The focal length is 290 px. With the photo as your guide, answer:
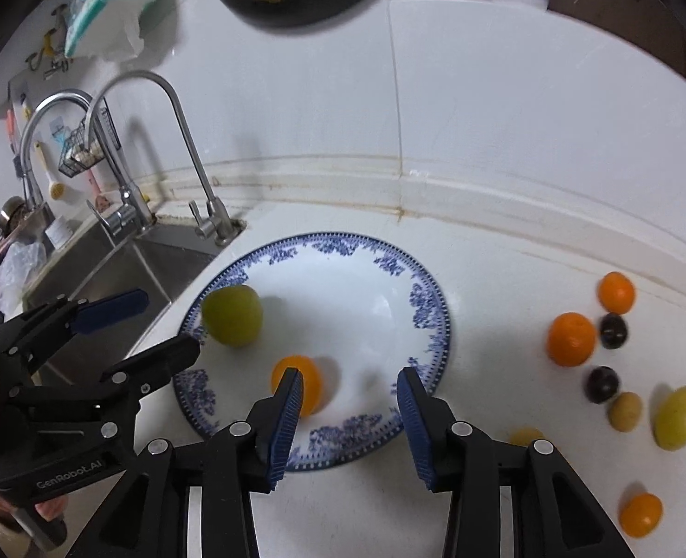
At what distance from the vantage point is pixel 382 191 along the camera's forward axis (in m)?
0.317

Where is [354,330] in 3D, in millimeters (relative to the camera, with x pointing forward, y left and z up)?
(208, -8, -38)

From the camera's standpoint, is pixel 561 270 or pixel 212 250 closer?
pixel 561 270

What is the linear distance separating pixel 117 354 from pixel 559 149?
0.506 m

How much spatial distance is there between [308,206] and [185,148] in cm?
27.9

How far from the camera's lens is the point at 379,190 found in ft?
1.042

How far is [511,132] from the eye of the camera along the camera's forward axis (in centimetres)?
21.6

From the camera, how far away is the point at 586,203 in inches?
8.35

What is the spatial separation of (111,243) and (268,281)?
0.506m

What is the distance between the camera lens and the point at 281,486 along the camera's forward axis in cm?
13.4

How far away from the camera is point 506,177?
24.9 centimetres

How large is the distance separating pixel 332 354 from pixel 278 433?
0.401 feet

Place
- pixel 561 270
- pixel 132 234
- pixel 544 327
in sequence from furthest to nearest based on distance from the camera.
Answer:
pixel 132 234
pixel 561 270
pixel 544 327

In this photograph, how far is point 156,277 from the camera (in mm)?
338

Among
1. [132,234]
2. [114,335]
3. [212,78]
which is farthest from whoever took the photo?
[132,234]

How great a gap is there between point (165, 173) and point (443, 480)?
65.2 cm

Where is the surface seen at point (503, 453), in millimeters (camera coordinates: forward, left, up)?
(63, -47, -50)

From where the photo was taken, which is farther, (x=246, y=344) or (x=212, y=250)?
(x=212, y=250)

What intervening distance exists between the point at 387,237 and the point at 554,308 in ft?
0.590

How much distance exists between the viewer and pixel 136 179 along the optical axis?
1.818 ft

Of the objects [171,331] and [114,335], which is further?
[114,335]

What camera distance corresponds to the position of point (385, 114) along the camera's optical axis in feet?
0.866

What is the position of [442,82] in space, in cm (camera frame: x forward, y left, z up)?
(21.4, -9.2, 18.9)
